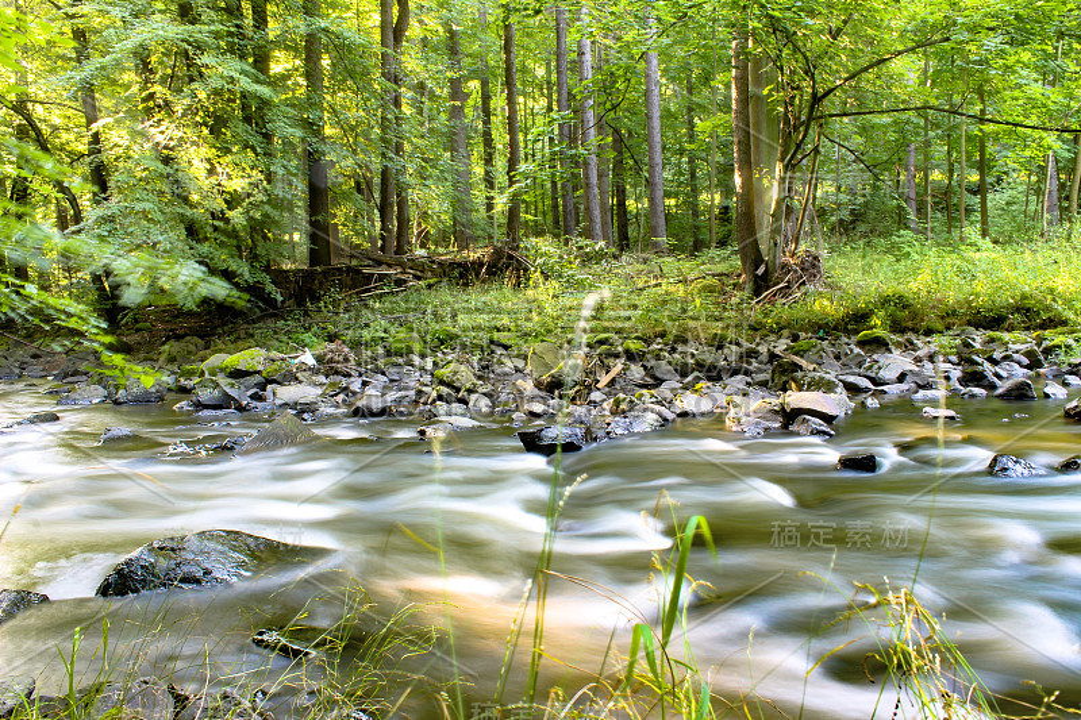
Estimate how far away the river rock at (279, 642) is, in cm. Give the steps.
Endpoints: (254, 634), (314, 655)
True size ~ 23.9 cm
Size in pixels = sqrt((314 - 254)**2 + (655 - 634)**2) = 64 px
Focal length ~ 630 px
Depth = focal length * true size / size in pixels = 630 * 23.9 / 64 = 235.3 cm
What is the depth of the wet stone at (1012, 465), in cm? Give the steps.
Endpoints: (987, 465), (1037, 468)
True size ~ 37.2 cm
Size in pixels = sqrt((1037 - 987)**2 + (468 - 465)**2) = 50 px
Depth = focal length * true size / size in pixels = 630 * 37.2 / 50 = 468.7 cm
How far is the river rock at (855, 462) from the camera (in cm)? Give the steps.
Endpoints: (837, 463), (878, 463)
True size ~ 33.6 cm
Size in pixels = 878 - 837 = 41 px
Depth = focal length * true size / size in pixels = 630 * 33.6 / 41 = 516.3 cm
